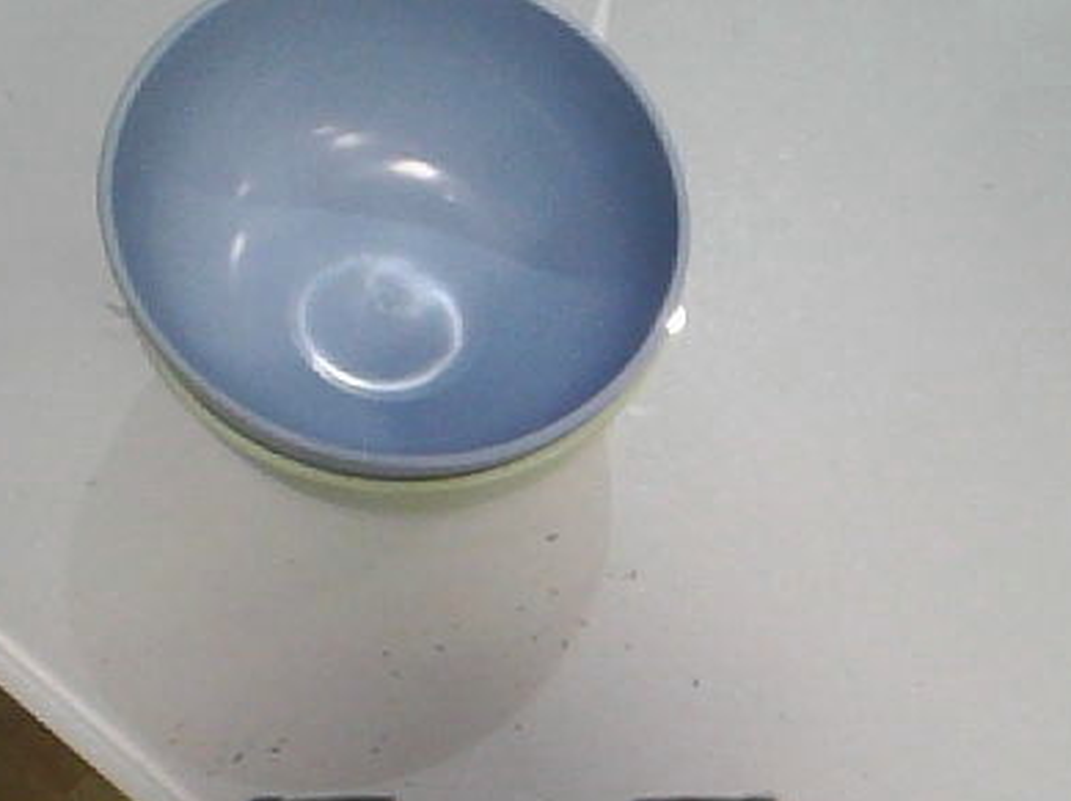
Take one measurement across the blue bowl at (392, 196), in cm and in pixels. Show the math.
True size: about 13.3 cm
Opposite edges: (103, 218), (684, 218)
Size in the image = 684 - 103 = 581 px
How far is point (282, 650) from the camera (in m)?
0.343
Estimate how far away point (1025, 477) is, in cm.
37.0
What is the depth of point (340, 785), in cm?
33.0
